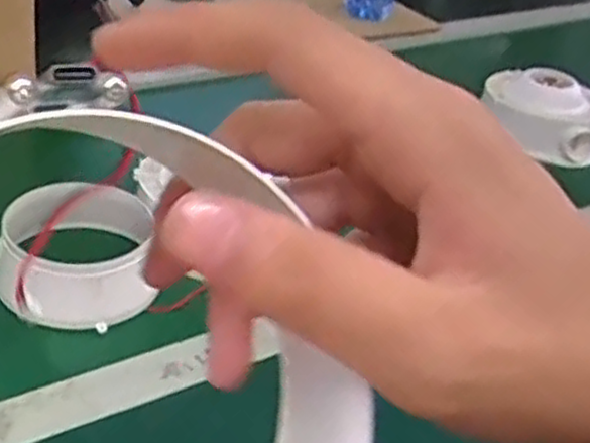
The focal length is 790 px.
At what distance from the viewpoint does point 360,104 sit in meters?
0.171

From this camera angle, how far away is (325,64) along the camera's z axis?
6.74 inches

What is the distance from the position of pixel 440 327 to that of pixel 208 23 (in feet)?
0.266

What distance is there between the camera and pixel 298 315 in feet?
0.505

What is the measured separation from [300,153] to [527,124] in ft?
2.337

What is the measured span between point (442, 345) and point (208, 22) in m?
0.084

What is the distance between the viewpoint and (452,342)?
158mm

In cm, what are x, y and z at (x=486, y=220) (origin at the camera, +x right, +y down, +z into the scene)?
(3.8, 0.0, 16.7)

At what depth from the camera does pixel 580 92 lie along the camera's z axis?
2.926 ft

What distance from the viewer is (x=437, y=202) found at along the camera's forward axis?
17.0 cm

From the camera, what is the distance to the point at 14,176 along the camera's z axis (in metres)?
0.985

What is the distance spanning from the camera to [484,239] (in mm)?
167

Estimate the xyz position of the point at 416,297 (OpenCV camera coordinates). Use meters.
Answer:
(0.023, 0.015, 0.158)

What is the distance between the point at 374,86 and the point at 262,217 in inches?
1.53

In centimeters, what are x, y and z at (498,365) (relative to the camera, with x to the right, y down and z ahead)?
(3.9, 2.8, 16.0)

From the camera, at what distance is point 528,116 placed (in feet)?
2.821

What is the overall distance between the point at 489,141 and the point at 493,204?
1.3cm
